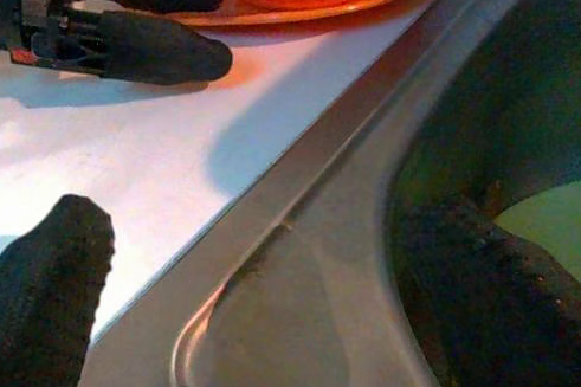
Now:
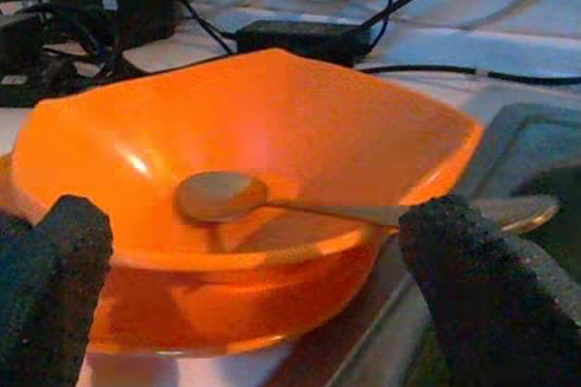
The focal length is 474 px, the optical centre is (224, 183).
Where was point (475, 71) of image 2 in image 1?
out of view
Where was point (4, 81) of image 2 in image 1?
out of view
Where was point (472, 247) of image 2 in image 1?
on the gripper
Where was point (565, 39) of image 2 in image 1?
out of view
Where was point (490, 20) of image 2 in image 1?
out of view
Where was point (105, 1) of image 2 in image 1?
out of view
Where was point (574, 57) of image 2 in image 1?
out of view
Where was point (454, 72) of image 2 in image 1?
out of view
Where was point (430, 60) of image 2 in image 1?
out of view
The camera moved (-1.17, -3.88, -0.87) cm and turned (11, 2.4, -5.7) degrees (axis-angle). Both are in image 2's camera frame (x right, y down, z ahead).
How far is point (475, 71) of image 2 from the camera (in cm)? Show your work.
Match in image 1: out of view, so can't triangulate
Estimated depth ≈ 42.2 cm
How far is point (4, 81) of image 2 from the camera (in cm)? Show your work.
Match in image 1: out of view, so can't triangulate
Estimated depth ≈ 44.7 cm
